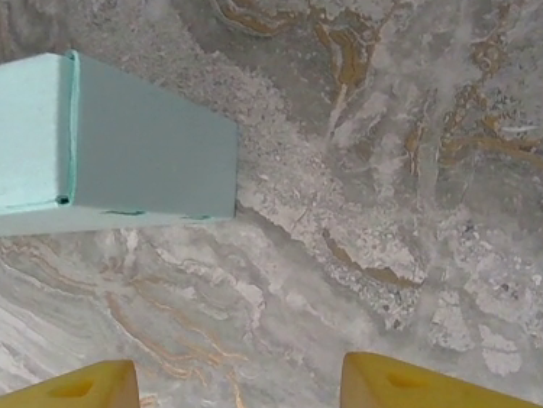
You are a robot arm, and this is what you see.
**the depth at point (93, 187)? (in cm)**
About 14.5 centimeters.

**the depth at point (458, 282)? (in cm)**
About 20.3 centimeters.

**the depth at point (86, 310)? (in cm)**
About 25.8 centimeters.

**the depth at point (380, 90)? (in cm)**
About 21.5 centimeters.

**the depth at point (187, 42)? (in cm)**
About 24.5 centimeters.

